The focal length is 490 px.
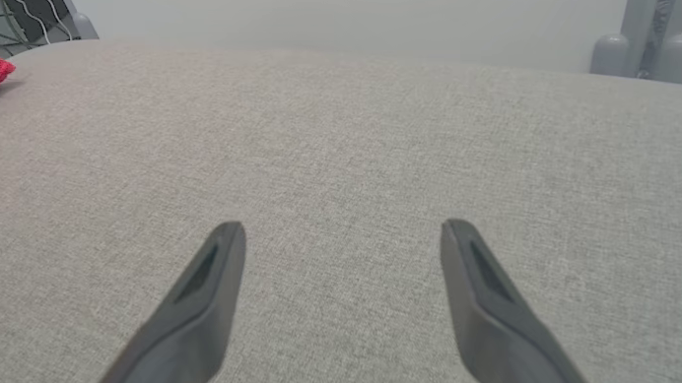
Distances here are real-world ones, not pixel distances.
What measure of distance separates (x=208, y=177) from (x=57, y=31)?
1.73 metres

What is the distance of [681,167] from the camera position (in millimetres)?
235

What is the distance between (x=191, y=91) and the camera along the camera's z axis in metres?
0.37

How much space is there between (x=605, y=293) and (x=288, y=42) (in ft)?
2.33

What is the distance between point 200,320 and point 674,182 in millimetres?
234

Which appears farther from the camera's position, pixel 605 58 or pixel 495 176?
pixel 605 58

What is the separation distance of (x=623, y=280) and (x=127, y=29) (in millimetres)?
984

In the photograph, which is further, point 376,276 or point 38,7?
point 38,7

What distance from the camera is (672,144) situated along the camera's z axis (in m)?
0.25

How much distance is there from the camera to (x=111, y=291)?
0.726ft

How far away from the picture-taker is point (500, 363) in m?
0.08

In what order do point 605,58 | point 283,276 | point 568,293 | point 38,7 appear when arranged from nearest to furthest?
point 568,293, point 283,276, point 605,58, point 38,7

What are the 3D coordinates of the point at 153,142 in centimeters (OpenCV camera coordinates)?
(-12.2, -3.2, 31.4)

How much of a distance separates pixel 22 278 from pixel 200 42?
0.73 meters

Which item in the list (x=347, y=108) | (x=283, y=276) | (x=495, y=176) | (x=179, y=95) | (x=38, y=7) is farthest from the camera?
(x=38, y=7)

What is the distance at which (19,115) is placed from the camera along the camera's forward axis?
380 mm

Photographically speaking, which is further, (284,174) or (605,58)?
(605,58)

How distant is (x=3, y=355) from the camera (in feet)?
0.67

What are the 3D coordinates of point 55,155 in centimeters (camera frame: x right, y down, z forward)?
(-19.1, -2.4, 32.1)

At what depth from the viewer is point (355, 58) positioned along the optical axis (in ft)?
1.32

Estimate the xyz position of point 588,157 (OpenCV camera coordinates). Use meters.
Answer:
(0.126, -0.018, 0.249)

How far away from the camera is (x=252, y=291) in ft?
0.69

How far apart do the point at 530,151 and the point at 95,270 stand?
9.02 inches
